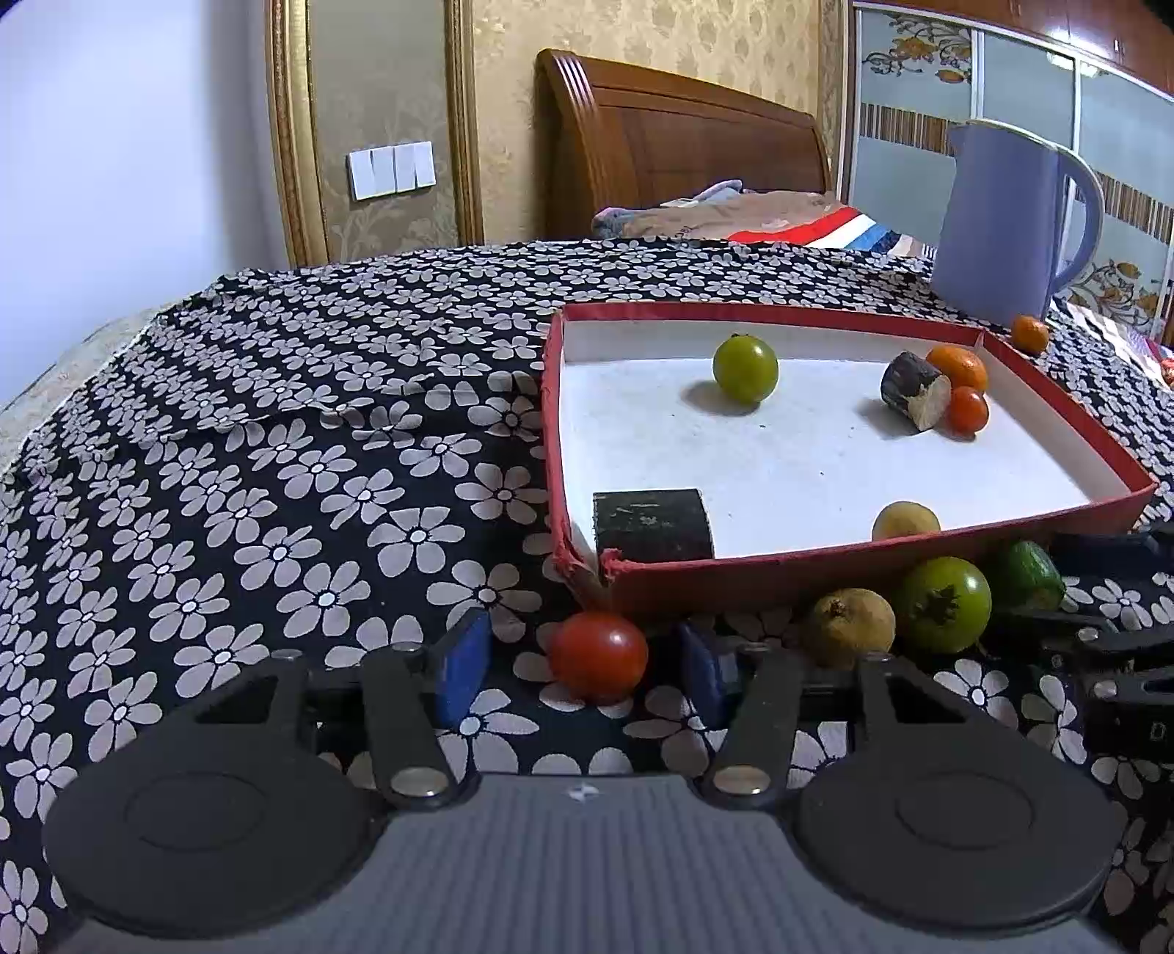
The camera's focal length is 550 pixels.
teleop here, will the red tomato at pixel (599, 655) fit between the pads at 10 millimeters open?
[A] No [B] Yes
[A] No
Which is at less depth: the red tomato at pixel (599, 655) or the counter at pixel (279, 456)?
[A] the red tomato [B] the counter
[A] the red tomato
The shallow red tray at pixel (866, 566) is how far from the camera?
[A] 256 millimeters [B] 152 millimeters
[B] 152 millimeters
